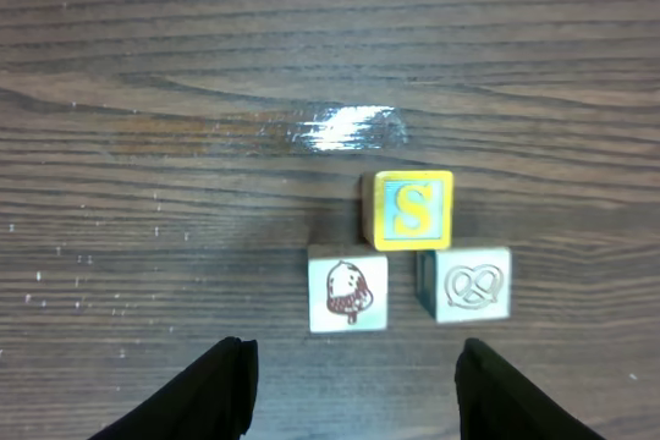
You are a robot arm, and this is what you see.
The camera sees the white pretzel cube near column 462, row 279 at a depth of 155 millimetres.
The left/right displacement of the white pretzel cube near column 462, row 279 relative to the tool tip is 47 millimetres right.
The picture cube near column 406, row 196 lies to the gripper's right.
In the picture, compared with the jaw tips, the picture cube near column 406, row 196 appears higher.
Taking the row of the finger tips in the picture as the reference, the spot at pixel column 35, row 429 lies below it.
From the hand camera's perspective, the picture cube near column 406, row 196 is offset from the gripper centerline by 15 millimetres up.
